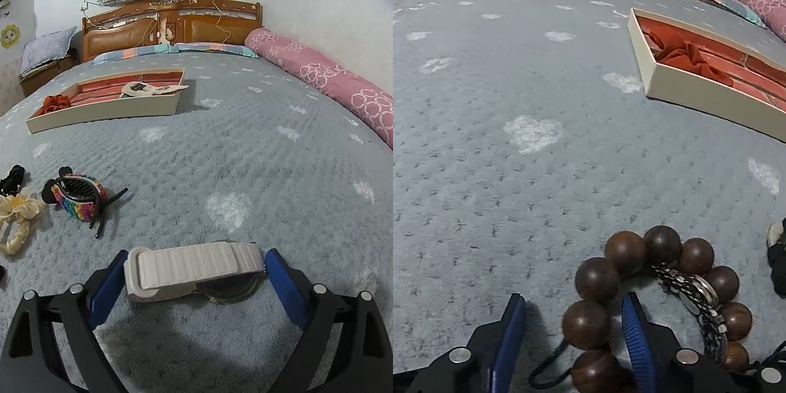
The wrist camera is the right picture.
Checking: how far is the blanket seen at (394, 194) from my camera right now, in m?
0.139
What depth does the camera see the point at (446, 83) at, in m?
0.222
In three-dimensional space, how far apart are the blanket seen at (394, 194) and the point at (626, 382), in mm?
152
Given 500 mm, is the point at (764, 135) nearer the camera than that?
Yes
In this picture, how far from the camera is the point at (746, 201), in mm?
186
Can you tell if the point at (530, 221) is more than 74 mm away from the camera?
Yes
